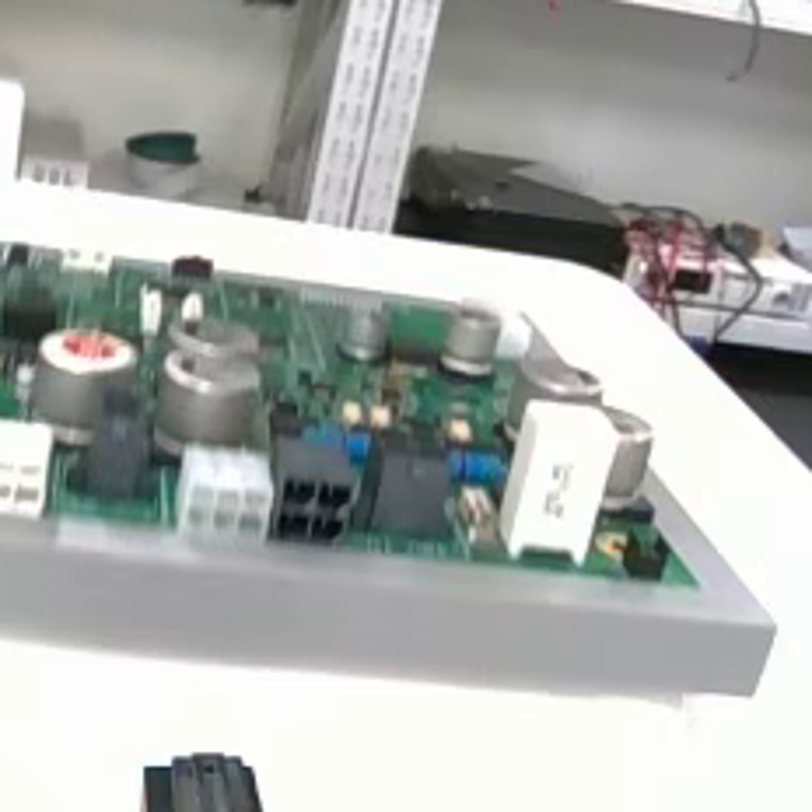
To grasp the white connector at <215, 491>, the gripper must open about 1.5 cm.
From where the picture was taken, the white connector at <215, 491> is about 23.2 cm away.
